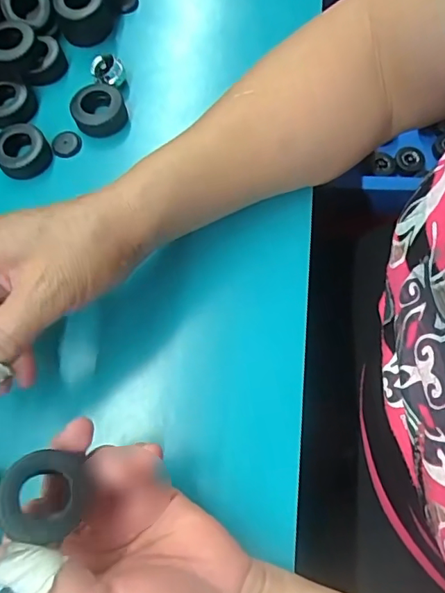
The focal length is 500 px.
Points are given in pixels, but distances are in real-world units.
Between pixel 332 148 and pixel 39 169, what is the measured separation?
0.698 ft

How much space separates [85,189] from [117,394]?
15.7cm

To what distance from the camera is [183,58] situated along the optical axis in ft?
1.32

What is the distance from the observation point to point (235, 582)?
23.3 centimetres

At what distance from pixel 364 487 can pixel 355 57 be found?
1.279 ft

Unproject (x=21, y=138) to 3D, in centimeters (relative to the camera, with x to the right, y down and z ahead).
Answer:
(-14.7, -11.7, 37.8)

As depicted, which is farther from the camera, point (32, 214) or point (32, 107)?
point (32, 107)

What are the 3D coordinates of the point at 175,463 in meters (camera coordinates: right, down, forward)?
(-0.028, 0.101, 0.305)

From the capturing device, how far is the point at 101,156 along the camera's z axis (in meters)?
0.38

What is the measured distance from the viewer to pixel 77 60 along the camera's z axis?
0.42m

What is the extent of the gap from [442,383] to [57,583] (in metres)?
0.20

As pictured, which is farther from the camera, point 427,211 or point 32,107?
point 32,107

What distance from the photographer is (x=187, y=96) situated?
1.269 ft

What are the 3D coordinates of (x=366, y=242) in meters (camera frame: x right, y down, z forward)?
(0.143, -0.054, 0.495)

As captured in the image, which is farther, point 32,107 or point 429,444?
point 32,107

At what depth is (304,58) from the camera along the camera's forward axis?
0.974ft

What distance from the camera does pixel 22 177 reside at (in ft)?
1.23

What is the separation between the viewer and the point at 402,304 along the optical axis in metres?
0.28

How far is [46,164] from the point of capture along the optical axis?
37.5 cm

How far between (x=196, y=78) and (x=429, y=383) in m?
0.29

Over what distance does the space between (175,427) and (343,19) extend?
269mm

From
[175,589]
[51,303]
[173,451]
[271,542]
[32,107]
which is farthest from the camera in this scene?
[32,107]

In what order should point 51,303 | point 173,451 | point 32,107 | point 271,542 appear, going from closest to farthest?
point 51,303
point 271,542
point 173,451
point 32,107
